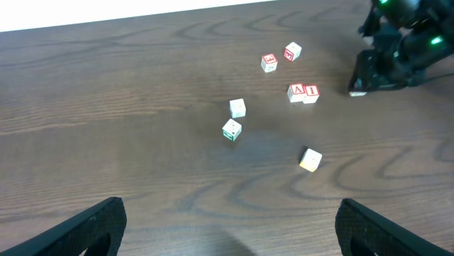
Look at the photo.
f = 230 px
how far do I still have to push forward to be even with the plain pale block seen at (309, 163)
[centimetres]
30.3
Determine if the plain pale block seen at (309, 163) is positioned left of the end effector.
No.
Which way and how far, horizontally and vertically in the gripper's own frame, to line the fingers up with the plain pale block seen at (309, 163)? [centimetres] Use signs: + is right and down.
(15.8, 18.7)
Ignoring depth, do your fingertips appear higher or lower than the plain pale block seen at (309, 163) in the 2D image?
Lower.
